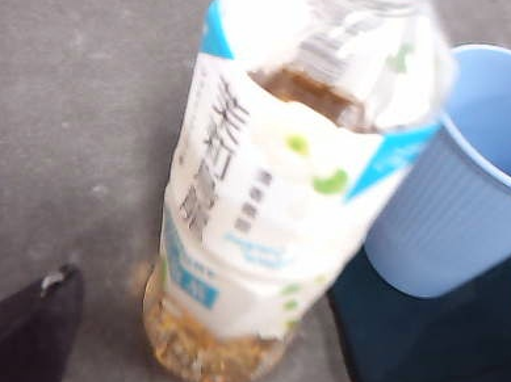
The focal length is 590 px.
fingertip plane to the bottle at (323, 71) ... 20 millimetres
